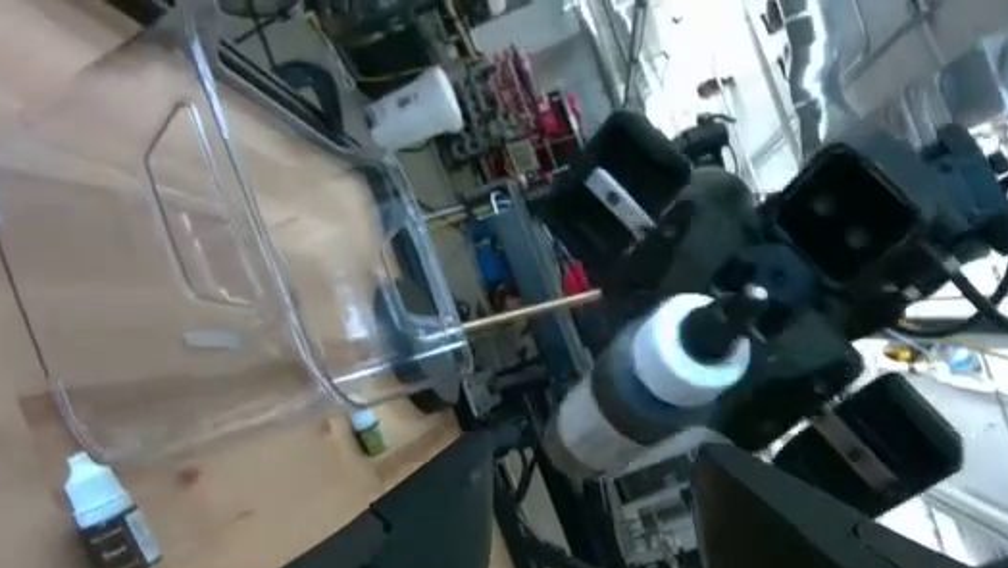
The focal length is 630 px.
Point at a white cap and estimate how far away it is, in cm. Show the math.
Pixel: (99, 497)
Opposite edges: (76, 455), (108, 519)
Span in pixels = sqrt((108 - 76)^2 + (519 - 455)^2) = 72 px
Real span ≈ 2.3 cm
Depth = focal length * real span / span in pixels = 630 * 2.3 / 72 = 20.1 cm
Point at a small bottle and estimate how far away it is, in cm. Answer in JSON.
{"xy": [120, 545], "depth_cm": 19.8}
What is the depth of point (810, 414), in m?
0.23
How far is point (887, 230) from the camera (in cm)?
22.1
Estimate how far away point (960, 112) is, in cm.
296.3
